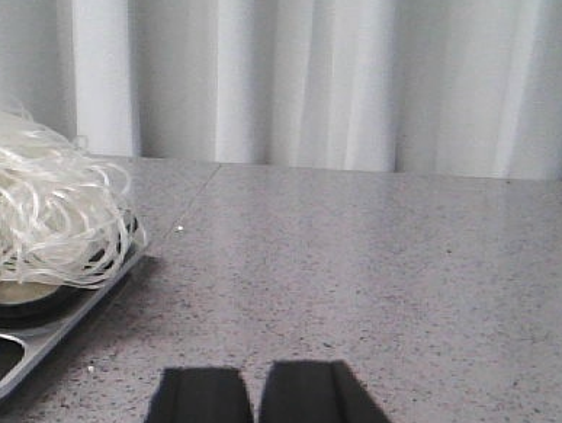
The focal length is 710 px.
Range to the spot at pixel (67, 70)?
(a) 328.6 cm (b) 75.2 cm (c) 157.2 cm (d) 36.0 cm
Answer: b
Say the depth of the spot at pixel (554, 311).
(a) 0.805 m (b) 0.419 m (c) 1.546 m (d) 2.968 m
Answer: b
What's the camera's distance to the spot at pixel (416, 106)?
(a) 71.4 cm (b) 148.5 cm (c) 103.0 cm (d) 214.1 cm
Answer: a
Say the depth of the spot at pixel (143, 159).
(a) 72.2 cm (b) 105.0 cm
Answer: a
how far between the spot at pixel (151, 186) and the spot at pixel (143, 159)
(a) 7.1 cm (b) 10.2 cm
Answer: b
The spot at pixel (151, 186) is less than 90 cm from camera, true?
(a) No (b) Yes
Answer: b
